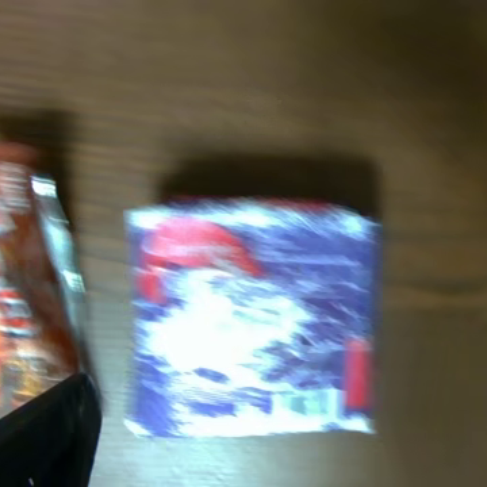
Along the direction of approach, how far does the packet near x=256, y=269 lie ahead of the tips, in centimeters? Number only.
11.6
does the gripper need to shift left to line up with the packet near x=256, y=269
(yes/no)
yes
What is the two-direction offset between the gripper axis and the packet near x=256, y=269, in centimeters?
left: 1.8; down: 3.0
